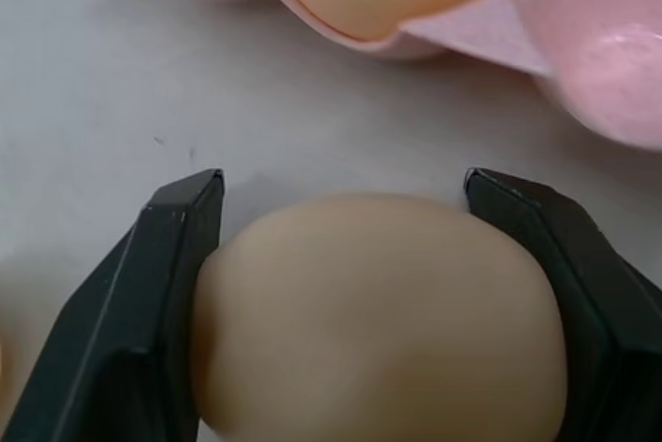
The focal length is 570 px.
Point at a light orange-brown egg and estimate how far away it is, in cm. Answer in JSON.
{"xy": [375, 331], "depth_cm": 6.5}
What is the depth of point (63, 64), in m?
0.13
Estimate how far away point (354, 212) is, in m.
0.08
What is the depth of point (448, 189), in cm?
10.0
